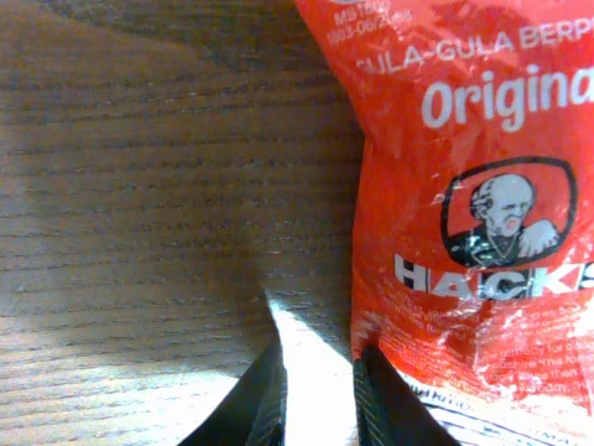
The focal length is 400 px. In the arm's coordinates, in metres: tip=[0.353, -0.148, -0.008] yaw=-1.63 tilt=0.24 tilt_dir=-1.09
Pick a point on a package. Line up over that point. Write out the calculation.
Package: at (530, 100)
Spot straight below the gripper: (311, 359)
Gap right in the image: about 0.029 m
Gap up in the image: about 0.061 m
Image right, in the arm's axes = (cos(yaw), sin(yaw)) = (cos(-1.63), sin(-1.63)) = (-0.059, -0.998)
Image up, in the arm's axes = (-sin(yaw), cos(yaw)) = (0.998, -0.059)
Move = gap right * image right + gap up * image up = 0.029 * (-0.059, -0.998) + 0.061 * (0.998, -0.059) = (0.059, -0.033) m
New position = tip + move = (0.353, -0.148) + (0.059, -0.033) = (0.412, -0.181) m
Length of the move = sqrt(0.059^2 + (-0.033)^2) = 0.068 m
Lined up to begin with (within 0.02 m)? 0.068 >= 0.02, so no
